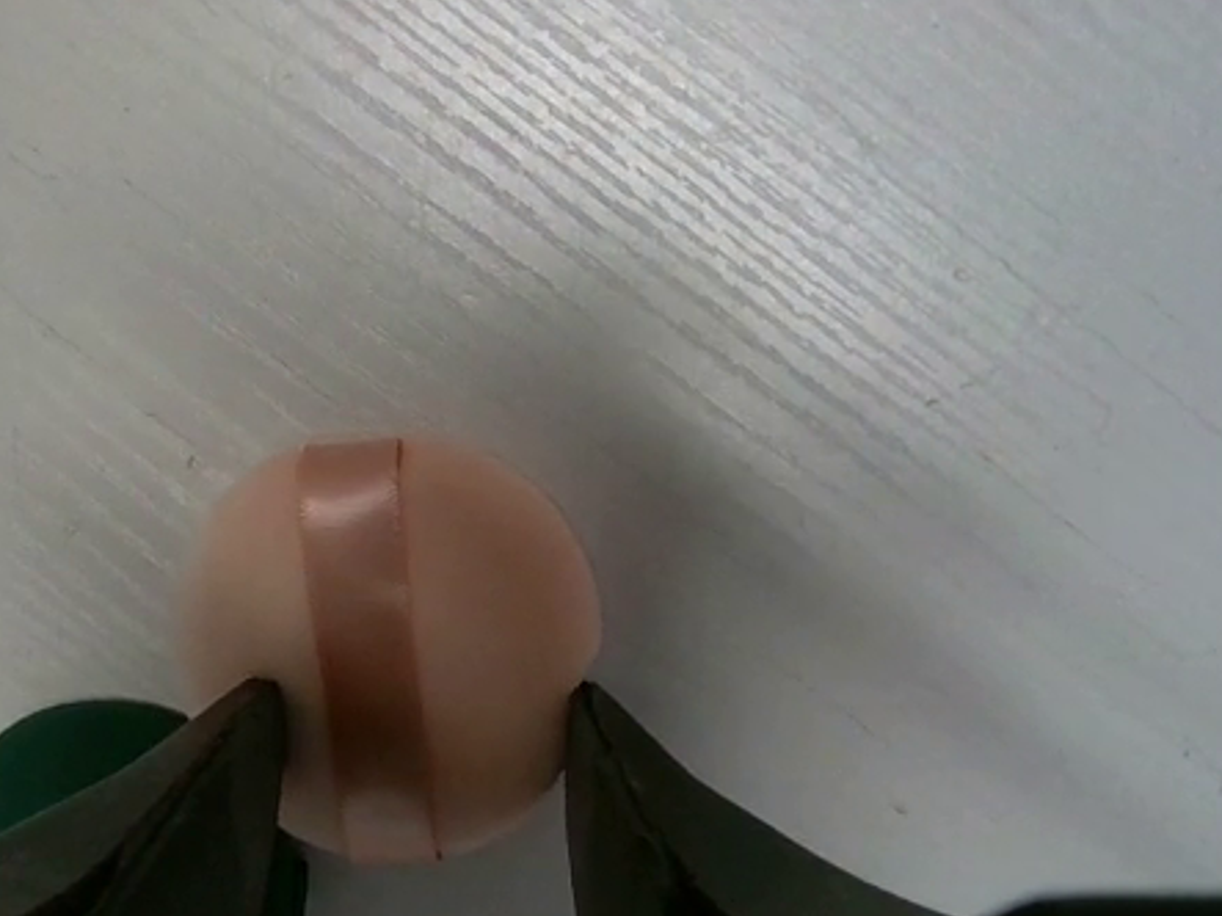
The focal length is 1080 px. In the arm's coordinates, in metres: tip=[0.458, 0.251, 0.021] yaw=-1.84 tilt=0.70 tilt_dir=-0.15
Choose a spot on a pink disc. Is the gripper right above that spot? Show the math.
Pink disc: pixel (401, 583)
Spot straight below the gripper: (421, 707)
Error right in the picture ≈ -0.001 m
Error up in the picture ≈ 0.019 m
Picture right, in the arm's axes = (cos(yaw), sin(yaw)) = (cos(-1.84), sin(-1.84)) = (-0.266, -0.964)
Picture up, in the arm's axes = (-sin(yaw), cos(yaw)) = (0.964, -0.266)
Move = error right * picture right + error up * picture up = -0.001 * (-0.266, -0.964) + 0.019 * (0.964, -0.266) = (0.019, -0.004) m
Goal = tip + move = (0.458, 0.251) + (0.019, -0.004) = (0.477, 0.247) m
Distance to move = sqrt(0.019^2 + (-0.004)^2) = 0.019 m
Lined up (within 0.02 m)? 0.019 < 0.02, so yes
